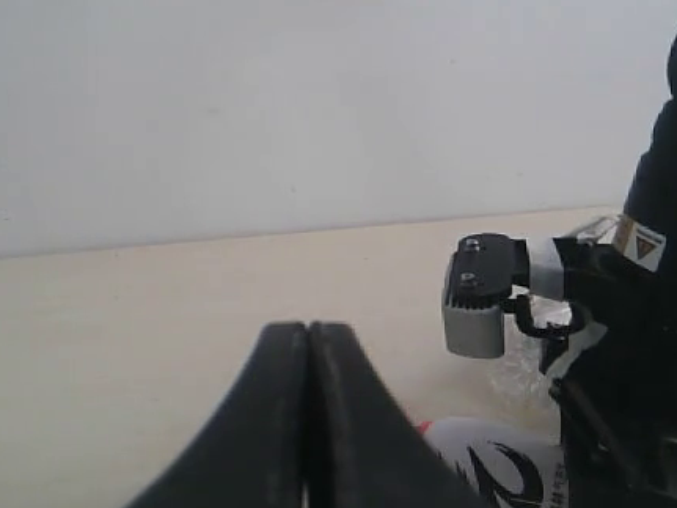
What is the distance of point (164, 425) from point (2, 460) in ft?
0.279

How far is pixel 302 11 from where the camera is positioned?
1.825 ft

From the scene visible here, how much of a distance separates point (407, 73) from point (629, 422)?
14.62 inches

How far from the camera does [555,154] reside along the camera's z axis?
0.676 m

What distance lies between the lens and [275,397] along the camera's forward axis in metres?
0.093

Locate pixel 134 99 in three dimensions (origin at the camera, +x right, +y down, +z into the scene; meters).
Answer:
(-0.151, -0.114, 0.559)

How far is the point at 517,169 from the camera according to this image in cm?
67.3

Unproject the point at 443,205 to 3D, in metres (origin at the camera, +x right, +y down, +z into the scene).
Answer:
(0.091, -0.042, 0.674)

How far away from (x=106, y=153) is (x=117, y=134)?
0.058 feet

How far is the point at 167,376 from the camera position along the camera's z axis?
19.22 inches

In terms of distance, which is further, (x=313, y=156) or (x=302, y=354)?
(x=313, y=156)

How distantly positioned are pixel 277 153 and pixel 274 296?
116 millimetres

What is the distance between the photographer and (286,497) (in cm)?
7.4

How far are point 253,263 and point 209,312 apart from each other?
80 mm

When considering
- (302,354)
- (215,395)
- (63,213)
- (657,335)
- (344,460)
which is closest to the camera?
(344,460)

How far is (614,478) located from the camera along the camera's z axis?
0.937 ft

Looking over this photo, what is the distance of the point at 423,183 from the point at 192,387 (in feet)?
0.913

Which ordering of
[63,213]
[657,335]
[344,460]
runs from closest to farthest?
[344,460], [657,335], [63,213]

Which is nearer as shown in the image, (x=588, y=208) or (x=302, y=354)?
(x=302, y=354)

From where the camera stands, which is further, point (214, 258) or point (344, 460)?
point (214, 258)

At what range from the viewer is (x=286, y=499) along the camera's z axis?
74mm

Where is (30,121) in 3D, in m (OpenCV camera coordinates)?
(-0.224, -0.095, 0.549)

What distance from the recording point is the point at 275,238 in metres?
0.664
